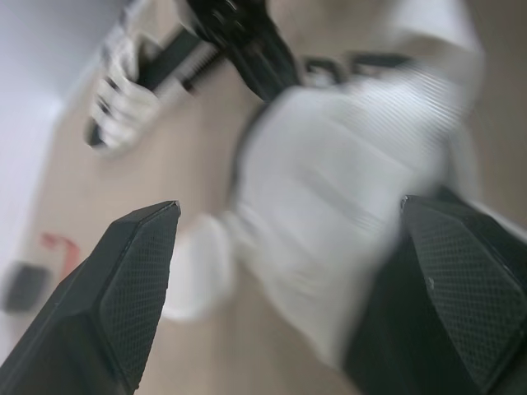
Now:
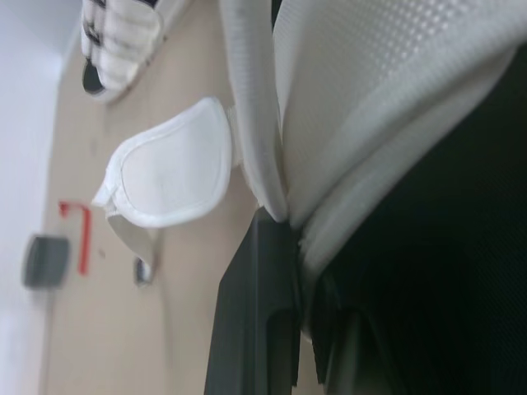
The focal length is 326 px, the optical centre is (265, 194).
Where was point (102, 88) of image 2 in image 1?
[102, 143]
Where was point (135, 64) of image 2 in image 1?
[136, 132]
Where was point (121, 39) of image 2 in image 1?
[128, 113]
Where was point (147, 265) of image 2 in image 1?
hidden
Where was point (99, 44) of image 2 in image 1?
[107, 113]
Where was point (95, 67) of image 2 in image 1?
[98, 127]
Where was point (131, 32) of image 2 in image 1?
[136, 109]
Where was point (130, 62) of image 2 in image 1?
[132, 130]
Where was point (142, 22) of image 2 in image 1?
[146, 103]
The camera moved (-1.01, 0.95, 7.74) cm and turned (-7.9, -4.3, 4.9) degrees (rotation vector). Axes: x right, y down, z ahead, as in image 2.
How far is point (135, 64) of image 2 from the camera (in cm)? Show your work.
Same point in image 1: (136, 132)
Lens distortion: small
With the camera's turn undone = (136, 132) rotated by (7.9, 4.3, -4.9) degrees = (153, 97)
Shift in y = 97 - 64 = 33 px
Pixels from centre = 97 - 194 = -97 px
Depth = (focal length × move down - pixels from centre × move ahead) / shift = (326 × 0.95 - (-97) × 7.74) / 33 = (309.7 - (-750.78)) / 33 = 1060.48 / 33 = 32.1 cm
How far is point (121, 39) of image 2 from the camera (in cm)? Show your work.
Same point in image 1: (128, 113)
Lens distortion: small
With the camera's turn undone = (128, 113) rotated by (7.9, 4.3, -4.9) degrees = (143, 78)
Shift in y = 78 - 39 = 39 px
Pixels from centre = 78 - 194 = -116 px
Depth = (focal length × move down - pixels from centre × move ahead) / shift = (326 × 0.95 - (-116) × 7.74) / 39 = (309.7 - (-897.84)) / 39 = 1207.54 / 39 = 31.0 cm
